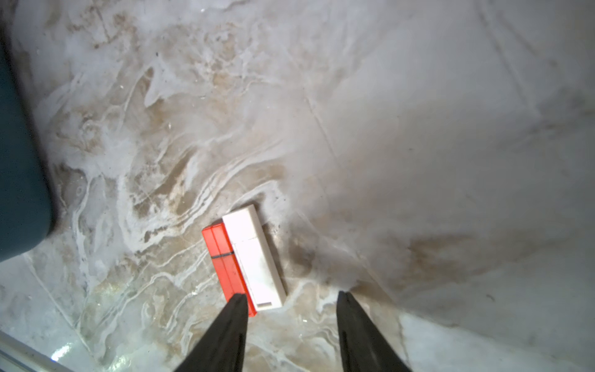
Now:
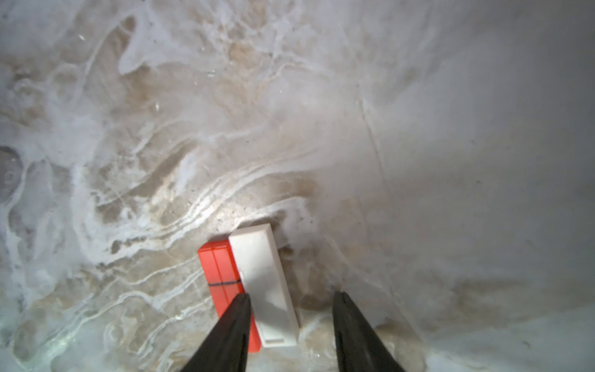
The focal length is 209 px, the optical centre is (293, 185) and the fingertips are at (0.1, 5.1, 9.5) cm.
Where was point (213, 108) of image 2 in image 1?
[206, 121]
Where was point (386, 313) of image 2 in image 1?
[357, 275]
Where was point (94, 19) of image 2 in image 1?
[128, 73]
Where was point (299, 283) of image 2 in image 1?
[281, 254]
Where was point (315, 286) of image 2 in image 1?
[295, 256]
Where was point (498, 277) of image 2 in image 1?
[447, 232]
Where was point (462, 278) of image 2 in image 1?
[415, 236]
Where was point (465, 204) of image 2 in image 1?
[404, 169]
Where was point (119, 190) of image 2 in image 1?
[148, 191]
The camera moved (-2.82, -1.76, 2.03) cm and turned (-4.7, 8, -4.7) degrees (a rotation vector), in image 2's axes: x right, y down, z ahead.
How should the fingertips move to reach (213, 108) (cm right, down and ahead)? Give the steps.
In image 1: (206, 121)
Lens distortion: small
With the camera's turn undone = (206, 121) rotated by (4.7, -8, 4.7) degrees = (173, 87)
Parallax in x = 173 - 213 = -40 px
Pixels from centre = 173 - 293 = -120 px
Depth = (focal length * move right - pixels from centre * move ahead) / parallax = (209 * (-2.82) - (-120) * 2.03) / (-40) = (-589.38 - (-243.6)) / (-40) = -345.78 / (-40) = 8.6 cm
Right of the camera ≈ -3.3 cm
Down from the camera ≈ -3.0 cm
Offset = (right, down, depth) - fingertips = (-3.3, -3.0, 8.6) - (0.1, 5.1, 9.5) = (-3.4, -8.1, -0.9) cm
Between the fingers? no
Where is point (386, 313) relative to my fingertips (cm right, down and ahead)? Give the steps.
In image 1: (357, 275)
Lens distortion: small
With the camera's turn undone = (357, 275) rotated by (4.7, -8, 4.7) degrees = (318, 256)
Parallax in x = 318 - 386 = -68 px
Pixels from centre = 318 - 293 = 25 px
Depth = (focal length * move right - pixels from centre * move ahead) / parallax = (209 * (-2.82) - 25 * 2.03) / (-68) = (-589.38 - 50.75) / (-68) = -640.13 / (-68) = 9.4 cm
Right of the camera ≈ 4.2 cm
Down from the camera ≈ 5.4 cm
Offset = (right, down, depth) - fingertips = (4.2, 5.4, 9.4) - (0.1, 5.1, 9.5) = (4.1, 0.3, -0.1) cm
Between the fingers? maybe
